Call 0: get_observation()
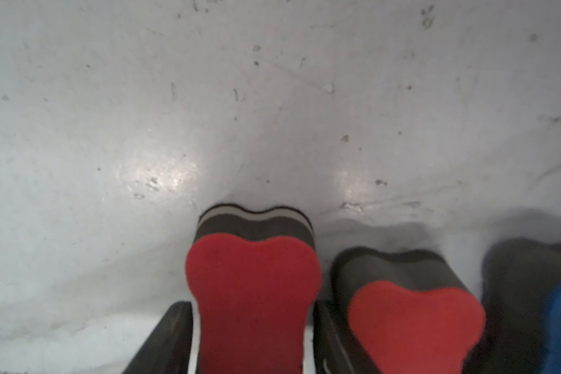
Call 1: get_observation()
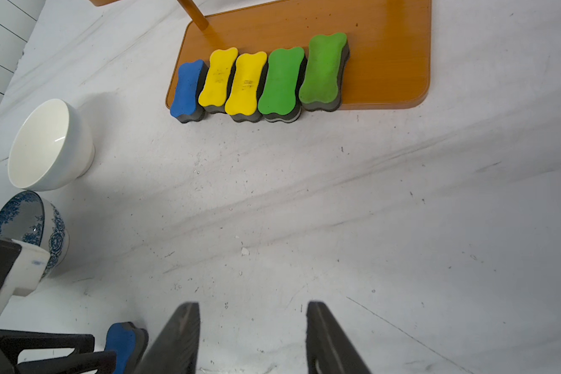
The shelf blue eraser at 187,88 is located 28cm from the end effector's fingertips.
